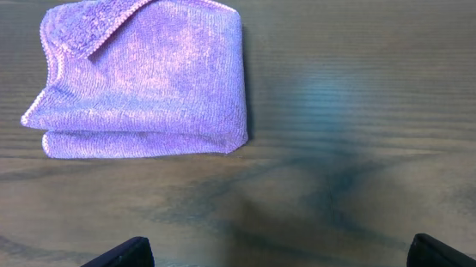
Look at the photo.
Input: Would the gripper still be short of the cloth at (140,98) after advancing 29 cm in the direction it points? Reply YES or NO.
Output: NO
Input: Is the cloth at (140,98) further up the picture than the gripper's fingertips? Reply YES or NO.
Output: YES
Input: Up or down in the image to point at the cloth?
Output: up
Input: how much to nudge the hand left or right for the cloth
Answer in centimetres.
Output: left: 9.8
